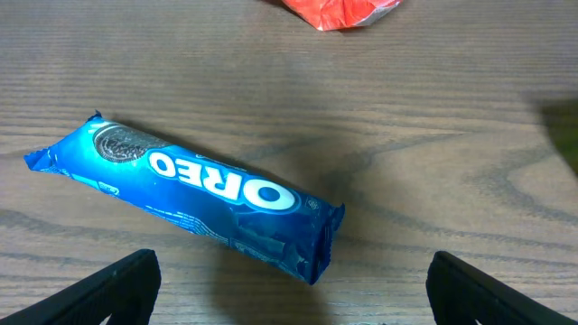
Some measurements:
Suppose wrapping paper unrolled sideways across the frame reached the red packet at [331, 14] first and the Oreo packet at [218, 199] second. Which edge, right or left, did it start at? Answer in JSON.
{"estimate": "right"}
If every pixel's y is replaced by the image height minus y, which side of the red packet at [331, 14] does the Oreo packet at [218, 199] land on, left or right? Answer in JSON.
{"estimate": "left"}
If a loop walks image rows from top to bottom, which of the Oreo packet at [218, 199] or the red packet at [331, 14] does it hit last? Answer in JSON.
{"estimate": "the Oreo packet"}
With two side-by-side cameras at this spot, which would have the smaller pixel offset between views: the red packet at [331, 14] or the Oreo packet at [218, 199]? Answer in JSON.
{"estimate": "the red packet"}
